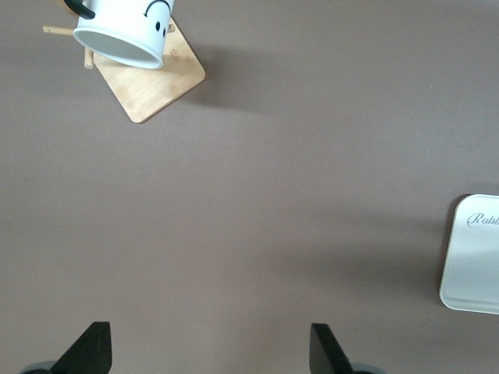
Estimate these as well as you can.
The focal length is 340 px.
<question>How much lateral travel brings the tool tip in line with the cup, in inches? Tell me briefly.</question>
<answer>About 3.6 inches left, I think.</answer>
<question>Report the distance the cup lies ahead of the fingertips along the gripper's heading. (Unit: inches) Tell me briefly.</question>
<answer>7.1 inches ahead.</answer>
